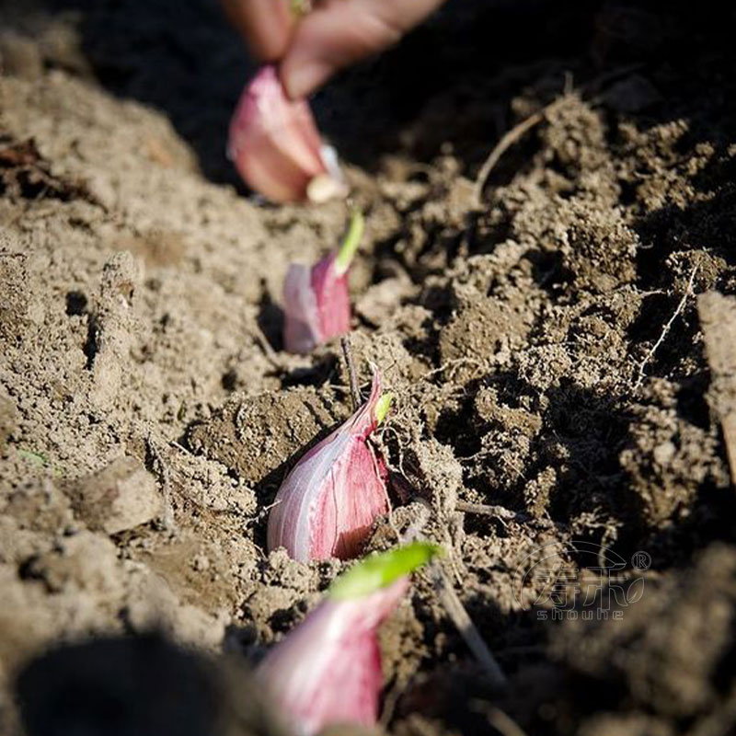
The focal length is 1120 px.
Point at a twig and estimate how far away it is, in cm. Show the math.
Position in the image: (454, 604)
Edge pixels: (416, 498), (497, 685)
Span in pixels = √((497 − 416)² + (685 − 498)²) = 204 px
Physical span ≈ 3.2 cm
Distance from the camera = focal length × physical span ÷ span in pixels = 1120 × 3.2 ÷ 204 = 17.6 cm
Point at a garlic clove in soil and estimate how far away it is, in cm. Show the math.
Position in the image: (334, 489)
Edge pixels: (297, 559), (387, 394)
Span in pixels = √((387 − 297)² + (559 − 394)²) = 188 px
Physical span ≈ 3.3 cm
Distance from the camera = focal length × physical span ÷ span in pixels = 1120 × 3.3 ÷ 188 = 19.7 cm
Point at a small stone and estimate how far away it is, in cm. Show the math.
Position in the image: (117, 497)
Edge pixels: (72, 505), (157, 489)
Span in pixels = √((157 − 72)² + (505 − 489)²) = 86 px
Physical span ≈ 1.4 cm
Distance from the camera = focal length × physical span ÷ span in pixels = 1120 × 1.4 ÷ 86 = 18.2 cm
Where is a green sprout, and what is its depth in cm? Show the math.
Position in the image: (382, 570)
Edge pixels: (328, 594), (437, 546)
Span in pixels = √((437 − 328)² + (594 − 546)²) = 119 px
Physical span ≈ 1.7 cm
Distance from the camera = focal length × physical span ÷ span in pixels = 1120 × 1.7 ÷ 119 = 16.0 cm
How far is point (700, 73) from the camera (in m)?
0.278
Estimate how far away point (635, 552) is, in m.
0.181
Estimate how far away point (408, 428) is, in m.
0.212
